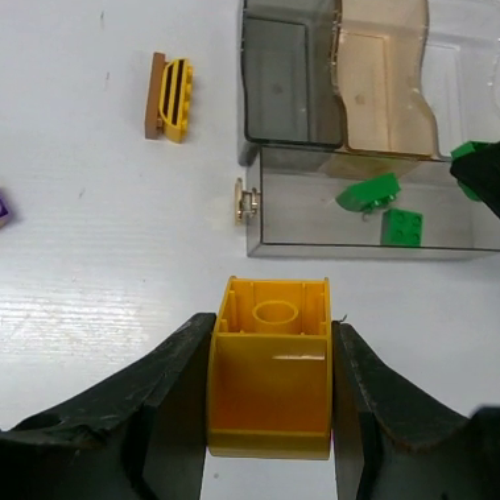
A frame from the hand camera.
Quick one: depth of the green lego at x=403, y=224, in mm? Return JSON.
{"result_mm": 465}
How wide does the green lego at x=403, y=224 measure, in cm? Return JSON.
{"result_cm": 3.5}
